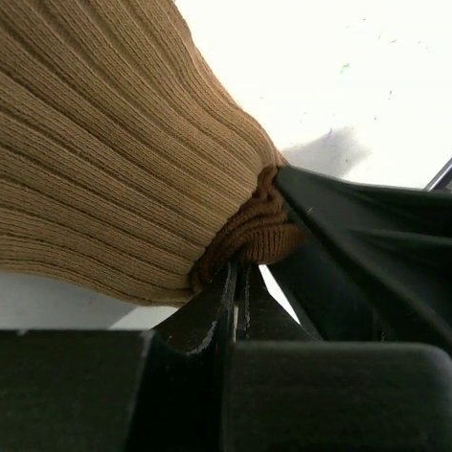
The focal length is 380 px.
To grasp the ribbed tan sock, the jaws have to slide left.
